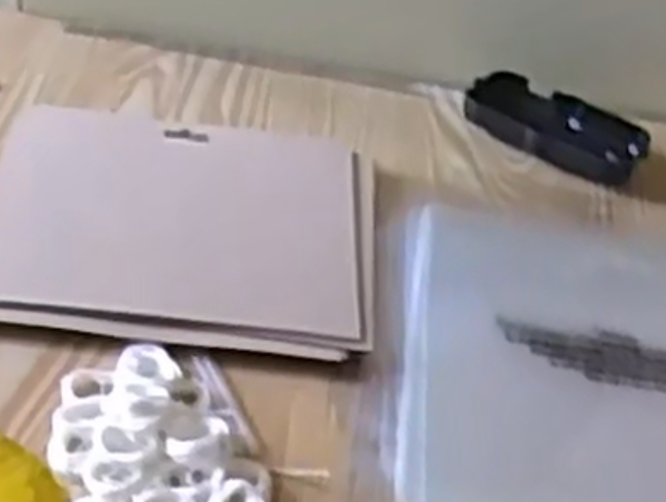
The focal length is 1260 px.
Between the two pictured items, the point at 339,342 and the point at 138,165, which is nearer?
the point at 339,342

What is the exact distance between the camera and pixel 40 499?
1.743 feet

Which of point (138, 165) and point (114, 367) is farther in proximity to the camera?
point (138, 165)

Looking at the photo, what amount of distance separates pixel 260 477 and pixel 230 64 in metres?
0.356

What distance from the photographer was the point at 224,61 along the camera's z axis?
2.726ft

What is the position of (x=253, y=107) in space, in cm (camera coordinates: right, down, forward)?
(-5.1, -9.2, 80.2)

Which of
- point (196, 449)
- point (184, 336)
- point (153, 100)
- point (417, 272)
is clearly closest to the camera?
point (196, 449)

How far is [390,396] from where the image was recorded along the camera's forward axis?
616 millimetres

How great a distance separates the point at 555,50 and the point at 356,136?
0.152m

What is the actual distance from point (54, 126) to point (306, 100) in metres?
0.175

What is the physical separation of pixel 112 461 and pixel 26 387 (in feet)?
0.237

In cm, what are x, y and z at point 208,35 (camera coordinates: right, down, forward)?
(-8.5, -14.7, 84.6)

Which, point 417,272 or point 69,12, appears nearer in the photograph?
point 417,272

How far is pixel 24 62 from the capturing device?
0.800 m

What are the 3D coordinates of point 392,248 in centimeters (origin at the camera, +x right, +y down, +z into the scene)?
(3.2, -0.2, 68.9)

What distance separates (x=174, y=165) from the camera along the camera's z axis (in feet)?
2.325

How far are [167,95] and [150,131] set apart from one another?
60 mm

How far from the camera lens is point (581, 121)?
0.808 meters

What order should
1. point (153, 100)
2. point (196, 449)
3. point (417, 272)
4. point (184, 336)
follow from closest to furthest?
1. point (196, 449)
2. point (184, 336)
3. point (417, 272)
4. point (153, 100)

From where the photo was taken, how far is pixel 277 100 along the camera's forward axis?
0.816 metres

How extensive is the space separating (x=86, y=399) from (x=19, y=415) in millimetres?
32

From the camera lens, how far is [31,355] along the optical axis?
0.604 m

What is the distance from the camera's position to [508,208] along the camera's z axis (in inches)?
29.72
